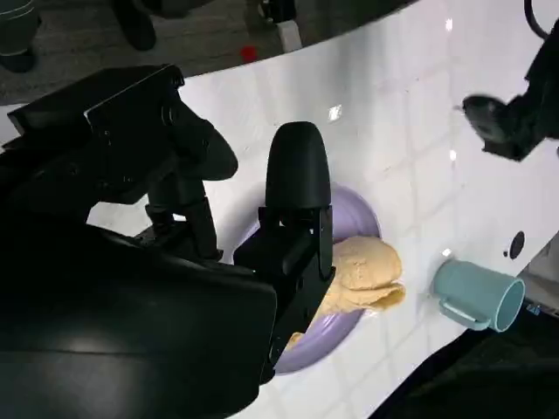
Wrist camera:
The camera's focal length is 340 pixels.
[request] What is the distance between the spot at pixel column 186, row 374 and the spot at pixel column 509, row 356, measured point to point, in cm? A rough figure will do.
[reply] 105cm.
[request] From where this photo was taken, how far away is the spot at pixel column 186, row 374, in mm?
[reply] 66mm.
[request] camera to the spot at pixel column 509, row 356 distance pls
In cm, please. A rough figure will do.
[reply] 86cm.
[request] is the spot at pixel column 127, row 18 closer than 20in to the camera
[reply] Nope.
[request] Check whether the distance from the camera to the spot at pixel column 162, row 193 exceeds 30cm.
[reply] Nope.
